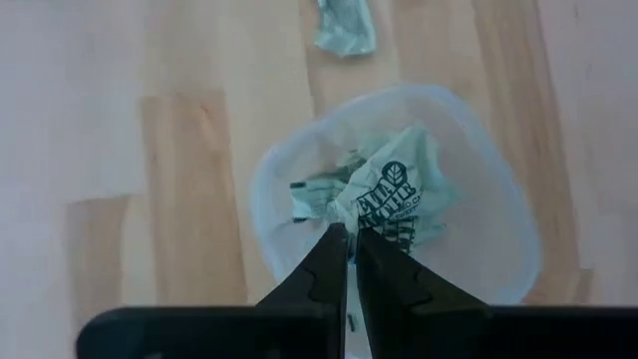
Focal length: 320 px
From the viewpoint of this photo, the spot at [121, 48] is 16.4 cm away.
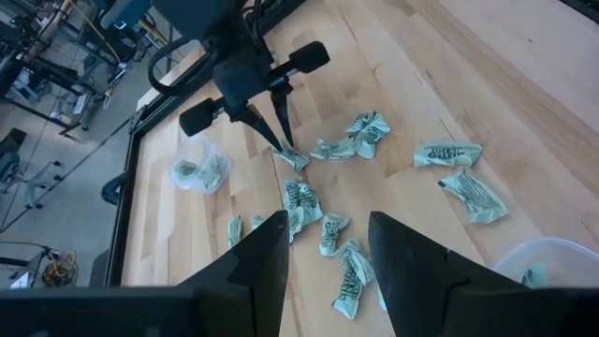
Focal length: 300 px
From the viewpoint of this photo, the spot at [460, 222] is 26.6 cm away.
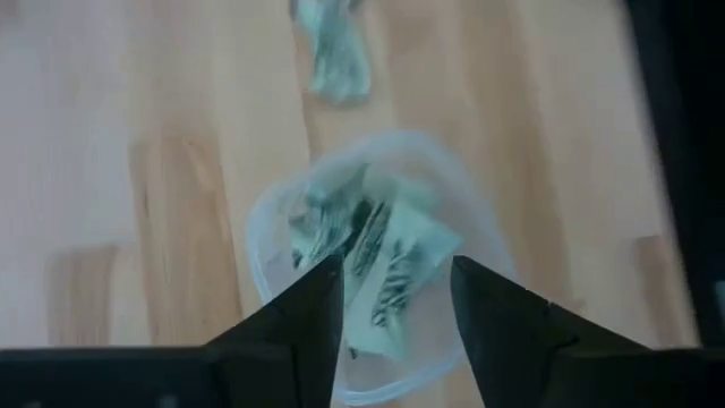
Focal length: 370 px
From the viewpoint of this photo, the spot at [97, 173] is 17.5 cm away.
